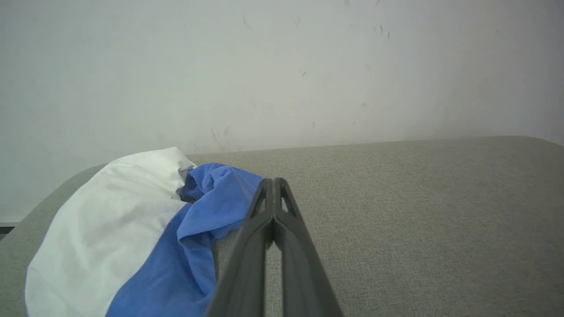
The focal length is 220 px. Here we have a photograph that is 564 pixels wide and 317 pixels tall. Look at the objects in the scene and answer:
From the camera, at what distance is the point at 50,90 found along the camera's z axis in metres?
0.502

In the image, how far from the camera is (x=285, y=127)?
1.907 feet

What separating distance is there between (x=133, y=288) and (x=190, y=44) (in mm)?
453

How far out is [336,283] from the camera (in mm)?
211

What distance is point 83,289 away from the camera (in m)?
0.180

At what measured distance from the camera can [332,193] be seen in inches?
12.45

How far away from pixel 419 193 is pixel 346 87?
0.309 metres

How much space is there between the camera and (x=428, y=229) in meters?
0.253

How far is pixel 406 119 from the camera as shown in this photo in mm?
575

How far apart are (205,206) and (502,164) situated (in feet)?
1.575

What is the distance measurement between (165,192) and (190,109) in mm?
324

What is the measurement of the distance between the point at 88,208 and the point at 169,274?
11.2cm

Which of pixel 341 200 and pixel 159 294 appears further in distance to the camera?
pixel 341 200

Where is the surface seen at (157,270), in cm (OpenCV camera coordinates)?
(-11.4, 10.8, 20.1)

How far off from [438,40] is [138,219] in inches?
25.39

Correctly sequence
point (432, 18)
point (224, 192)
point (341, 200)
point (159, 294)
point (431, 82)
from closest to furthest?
point (159, 294), point (224, 192), point (341, 200), point (432, 18), point (431, 82)

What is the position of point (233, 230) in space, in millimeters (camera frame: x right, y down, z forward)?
(-55, 93, 265)

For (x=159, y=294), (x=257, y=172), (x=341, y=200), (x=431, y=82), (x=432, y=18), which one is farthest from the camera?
(x=431, y=82)

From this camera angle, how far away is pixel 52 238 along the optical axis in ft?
0.651

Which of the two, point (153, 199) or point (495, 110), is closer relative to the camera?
point (153, 199)

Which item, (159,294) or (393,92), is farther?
(393,92)

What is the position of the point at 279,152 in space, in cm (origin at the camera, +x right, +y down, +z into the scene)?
(0.1, -0.5, 45.3)

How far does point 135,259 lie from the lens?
205 millimetres
